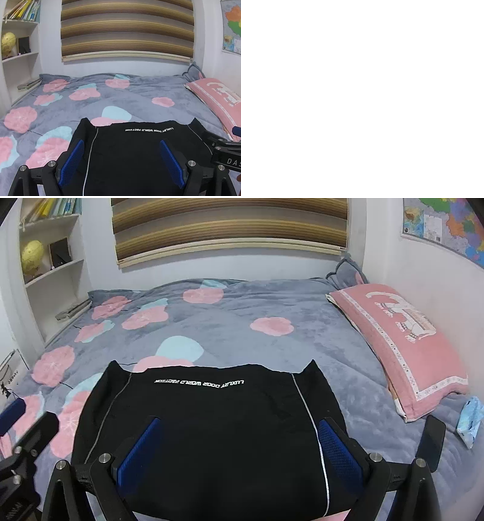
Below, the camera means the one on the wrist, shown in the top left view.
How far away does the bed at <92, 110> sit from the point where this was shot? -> 628 mm.
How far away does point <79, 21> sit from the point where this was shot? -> 870 mm.
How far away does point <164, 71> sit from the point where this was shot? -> 1133 mm.
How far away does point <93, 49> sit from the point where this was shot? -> 993 mm.
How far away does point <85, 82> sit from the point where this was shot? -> 1021 mm.
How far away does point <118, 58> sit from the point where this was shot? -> 1068 mm.
